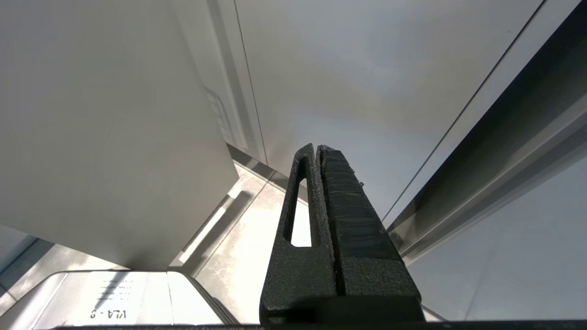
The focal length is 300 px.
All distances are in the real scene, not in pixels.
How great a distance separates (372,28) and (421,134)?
0.523 ft

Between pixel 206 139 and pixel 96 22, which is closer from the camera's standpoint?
pixel 96 22

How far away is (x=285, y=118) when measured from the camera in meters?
0.585

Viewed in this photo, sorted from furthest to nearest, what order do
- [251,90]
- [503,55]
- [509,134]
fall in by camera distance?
[251,90] → [509,134] → [503,55]

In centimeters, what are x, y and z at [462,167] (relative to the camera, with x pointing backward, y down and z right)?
(-55.7, 0.1, 31.7)

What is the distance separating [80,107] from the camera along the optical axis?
1.103 feet

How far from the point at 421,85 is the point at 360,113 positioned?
0.114 metres

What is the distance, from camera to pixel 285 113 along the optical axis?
0.572 metres

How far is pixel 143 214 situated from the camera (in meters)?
0.536

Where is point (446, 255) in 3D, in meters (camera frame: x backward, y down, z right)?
(-0.433, 0.131, 0.223)

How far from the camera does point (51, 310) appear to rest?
0.516 meters

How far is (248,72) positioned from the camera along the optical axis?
0.541 metres

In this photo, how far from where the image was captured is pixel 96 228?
44.9cm

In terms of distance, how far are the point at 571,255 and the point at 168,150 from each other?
549 millimetres

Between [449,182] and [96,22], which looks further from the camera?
[449,182]

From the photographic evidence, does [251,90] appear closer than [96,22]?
No

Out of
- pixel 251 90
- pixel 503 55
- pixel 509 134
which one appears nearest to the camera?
pixel 503 55

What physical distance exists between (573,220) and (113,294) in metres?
0.655

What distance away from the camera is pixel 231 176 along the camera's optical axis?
0.780m

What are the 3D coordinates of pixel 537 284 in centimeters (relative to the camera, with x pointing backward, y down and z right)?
(-35.4, 14.3, 29.3)

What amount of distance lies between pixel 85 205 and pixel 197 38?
34.8 centimetres

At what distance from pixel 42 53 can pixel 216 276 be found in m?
0.608

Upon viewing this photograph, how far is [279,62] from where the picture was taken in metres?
0.468
